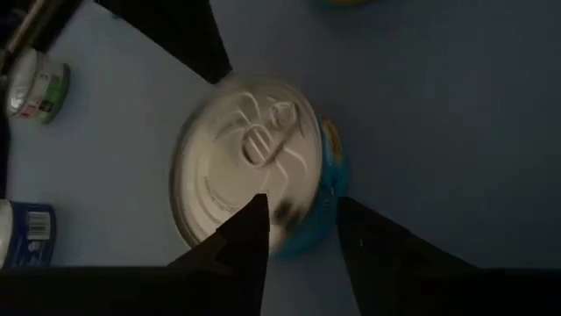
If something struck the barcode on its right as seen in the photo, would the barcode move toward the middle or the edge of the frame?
the edge

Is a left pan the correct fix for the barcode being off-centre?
yes

